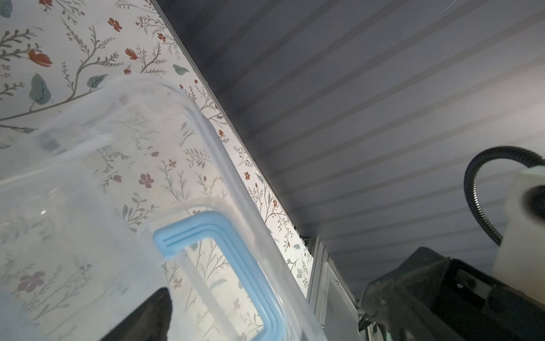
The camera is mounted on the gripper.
Input: What distance is the spot at pixel (x=53, y=324) from the camera at?
Output: 0.180 meters.
Input: the camera and the spot at pixel (x=119, y=69) more than 0.5 meters apart?
Output: No.
Input: Which of these two is further from the camera: the spot at pixel (x=412, y=330), the spot at pixel (x=380, y=156)?
Output: The spot at pixel (x=380, y=156).
Input: Give the depth of the spot at pixel (x=402, y=248) relative to the camera.
Output: 0.548 meters.
Input: Quick check: how far is the spot at pixel (x=119, y=69) from the spot at pixel (x=412, y=330)?
Output: 0.381 meters.
